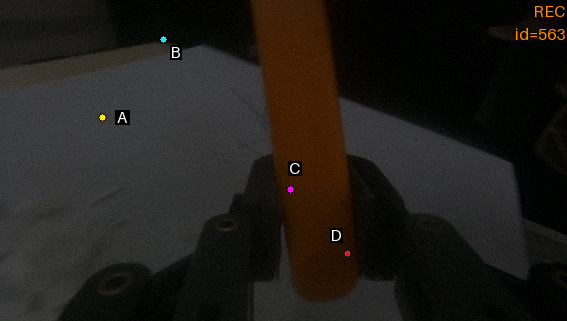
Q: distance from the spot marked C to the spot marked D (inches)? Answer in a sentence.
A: distance from the spot marked C to the spot marked D is roughly 1.0 in
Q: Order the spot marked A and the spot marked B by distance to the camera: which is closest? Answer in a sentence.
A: Of the spot marked A and the spot marked B, the shallower in depth is the spot marked A.
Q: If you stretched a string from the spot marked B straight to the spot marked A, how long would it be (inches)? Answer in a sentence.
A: Between the spot marked B and the spot marked A, the distance is 42.8 in.
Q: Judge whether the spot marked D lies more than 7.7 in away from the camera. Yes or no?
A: No
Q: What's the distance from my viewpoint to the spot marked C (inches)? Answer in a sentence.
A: In this image, the depth of the spot marked C is roughly 3.4 in.
